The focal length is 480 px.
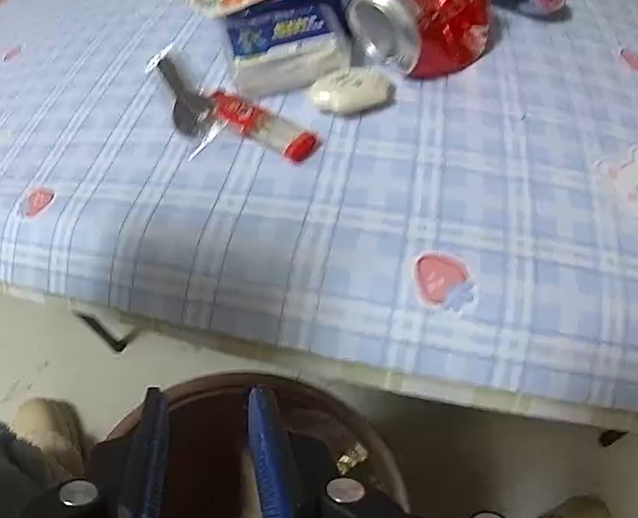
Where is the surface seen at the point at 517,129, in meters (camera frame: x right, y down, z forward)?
(0.124, -0.077, 0.266)

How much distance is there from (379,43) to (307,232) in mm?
143

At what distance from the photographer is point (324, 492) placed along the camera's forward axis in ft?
0.27

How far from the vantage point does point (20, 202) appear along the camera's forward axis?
0.28 m

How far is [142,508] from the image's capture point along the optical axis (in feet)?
0.23

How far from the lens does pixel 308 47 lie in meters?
0.28

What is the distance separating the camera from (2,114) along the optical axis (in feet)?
1.17

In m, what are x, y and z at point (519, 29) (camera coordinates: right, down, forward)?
(0.169, -0.179, 0.325)

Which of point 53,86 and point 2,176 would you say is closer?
point 2,176

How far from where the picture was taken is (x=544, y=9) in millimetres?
310

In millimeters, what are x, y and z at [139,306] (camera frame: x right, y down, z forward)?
(-97, 26, 246)

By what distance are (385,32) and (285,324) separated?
0.19 meters

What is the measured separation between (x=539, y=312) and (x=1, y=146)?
0.40m

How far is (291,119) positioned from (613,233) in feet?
0.66

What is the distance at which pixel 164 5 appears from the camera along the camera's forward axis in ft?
1.35

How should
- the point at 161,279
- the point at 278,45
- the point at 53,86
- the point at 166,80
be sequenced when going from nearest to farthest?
the point at 161,279
the point at 278,45
the point at 166,80
the point at 53,86

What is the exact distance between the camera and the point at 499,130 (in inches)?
10.50

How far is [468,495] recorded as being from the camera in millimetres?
592

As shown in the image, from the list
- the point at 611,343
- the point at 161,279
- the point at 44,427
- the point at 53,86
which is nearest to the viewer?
the point at 611,343

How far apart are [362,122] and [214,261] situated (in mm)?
123

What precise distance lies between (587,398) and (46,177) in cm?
35.7

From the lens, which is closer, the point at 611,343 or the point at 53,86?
the point at 611,343

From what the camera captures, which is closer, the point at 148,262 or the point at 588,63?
the point at 148,262
